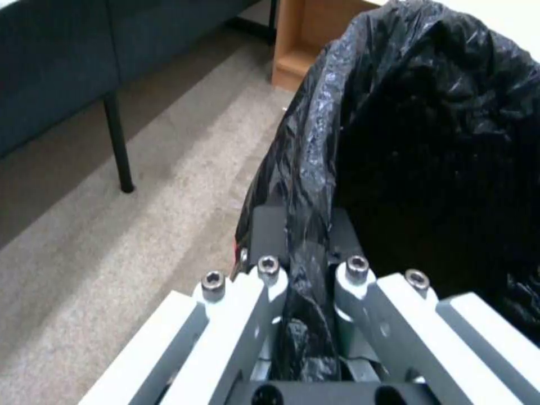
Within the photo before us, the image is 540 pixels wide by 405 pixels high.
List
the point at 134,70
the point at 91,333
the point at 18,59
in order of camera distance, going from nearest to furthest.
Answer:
the point at 18,59 → the point at 91,333 → the point at 134,70

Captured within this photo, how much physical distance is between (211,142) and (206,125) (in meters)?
0.071

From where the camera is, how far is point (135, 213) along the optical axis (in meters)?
0.574

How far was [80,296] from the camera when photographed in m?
0.450

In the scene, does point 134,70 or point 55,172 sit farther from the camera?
point 55,172

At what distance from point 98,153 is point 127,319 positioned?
38.2cm

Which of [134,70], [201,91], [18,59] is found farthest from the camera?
[201,91]

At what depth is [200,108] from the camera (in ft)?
2.853

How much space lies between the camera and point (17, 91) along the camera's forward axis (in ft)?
1.100

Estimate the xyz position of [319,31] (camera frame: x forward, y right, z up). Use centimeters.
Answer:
(117.4, 21.7, 55.3)

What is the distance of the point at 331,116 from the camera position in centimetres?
12.1

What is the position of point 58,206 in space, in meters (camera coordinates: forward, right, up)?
(0.555, -0.430, -0.005)

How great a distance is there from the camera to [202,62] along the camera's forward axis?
107.9 cm

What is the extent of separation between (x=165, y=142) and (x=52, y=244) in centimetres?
32.2

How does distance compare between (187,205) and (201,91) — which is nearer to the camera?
(187,205)

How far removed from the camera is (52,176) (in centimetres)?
60.1

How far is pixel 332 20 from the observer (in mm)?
1137

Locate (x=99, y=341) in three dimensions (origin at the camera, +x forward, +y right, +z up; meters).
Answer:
(0.409, -0.255, -0.156)

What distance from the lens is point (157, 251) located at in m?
0.524

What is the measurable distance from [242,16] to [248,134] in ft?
2.617

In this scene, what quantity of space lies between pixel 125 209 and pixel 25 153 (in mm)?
286

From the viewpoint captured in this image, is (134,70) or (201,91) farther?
(201,91)

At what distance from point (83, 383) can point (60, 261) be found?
0.193 metres
